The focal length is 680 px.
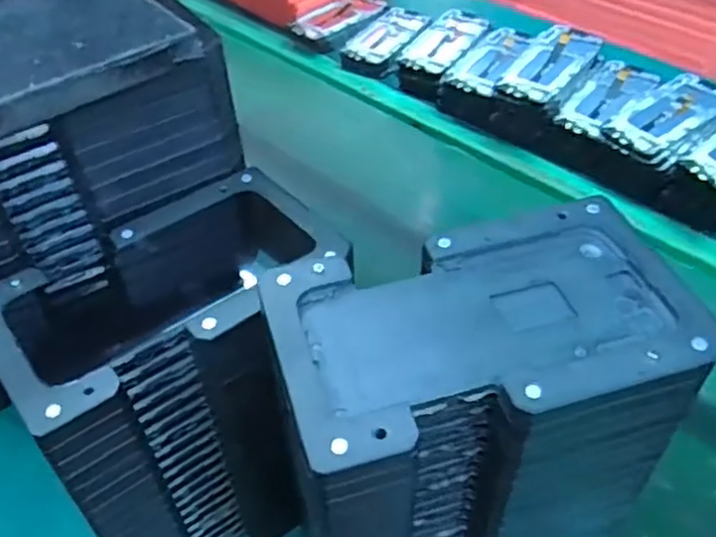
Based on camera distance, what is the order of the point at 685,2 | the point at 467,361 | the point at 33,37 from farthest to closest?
the point at 685,2
the point at 33,37
the point at 467,361

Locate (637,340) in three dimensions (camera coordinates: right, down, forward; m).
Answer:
(0.121, 0.031, 0.295)

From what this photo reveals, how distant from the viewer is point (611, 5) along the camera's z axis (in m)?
1.88

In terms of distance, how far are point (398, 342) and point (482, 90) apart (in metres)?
0.66

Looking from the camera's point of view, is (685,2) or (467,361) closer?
(467,361)

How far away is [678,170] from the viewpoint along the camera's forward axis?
0.75 meters

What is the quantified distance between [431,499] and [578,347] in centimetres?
11.3

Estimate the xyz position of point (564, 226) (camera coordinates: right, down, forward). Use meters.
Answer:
(0.106, -0.021, 0.349)

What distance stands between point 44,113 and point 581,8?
6.267ft

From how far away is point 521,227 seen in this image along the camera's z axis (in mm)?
349

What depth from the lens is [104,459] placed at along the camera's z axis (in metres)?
0.33

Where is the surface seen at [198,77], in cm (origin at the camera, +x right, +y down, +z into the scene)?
(-9.1, -10.8, 38.9)

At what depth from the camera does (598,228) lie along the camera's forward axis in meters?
0.35

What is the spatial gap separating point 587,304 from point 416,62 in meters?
0.70

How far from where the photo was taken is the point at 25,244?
0.40 metres

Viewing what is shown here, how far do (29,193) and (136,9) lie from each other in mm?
120

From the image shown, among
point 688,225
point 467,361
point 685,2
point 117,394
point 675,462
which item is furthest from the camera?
point 685,2

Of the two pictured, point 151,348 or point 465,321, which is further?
point 151,348

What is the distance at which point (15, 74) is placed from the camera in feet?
1.09

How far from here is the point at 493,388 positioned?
0.933 ft

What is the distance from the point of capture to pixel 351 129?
36.13 inches

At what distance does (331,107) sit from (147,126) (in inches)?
21.74

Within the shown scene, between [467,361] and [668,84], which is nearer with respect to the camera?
[467,361]
